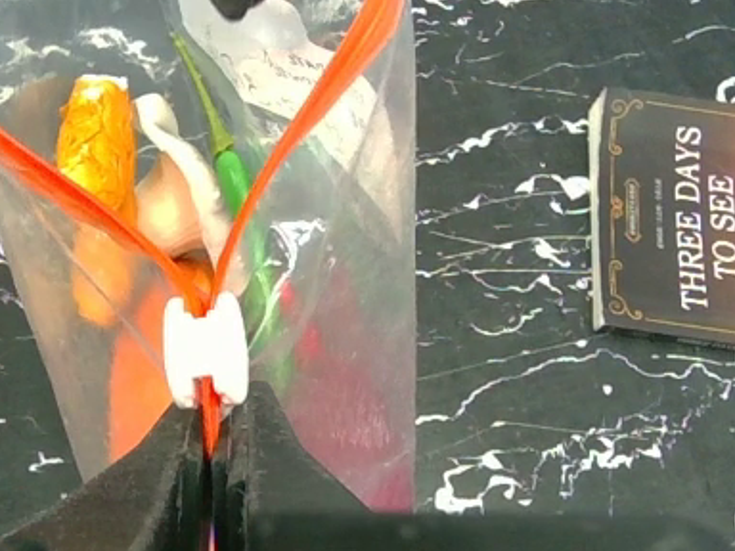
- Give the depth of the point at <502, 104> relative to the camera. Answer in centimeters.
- 51.1 cm
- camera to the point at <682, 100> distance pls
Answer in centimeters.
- 49.8 cm
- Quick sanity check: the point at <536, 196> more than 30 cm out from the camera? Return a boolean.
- True
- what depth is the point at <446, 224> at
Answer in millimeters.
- 469 mm
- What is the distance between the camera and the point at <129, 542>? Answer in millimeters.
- 72 mm
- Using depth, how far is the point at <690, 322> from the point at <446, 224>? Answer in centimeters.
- 13.4 cm
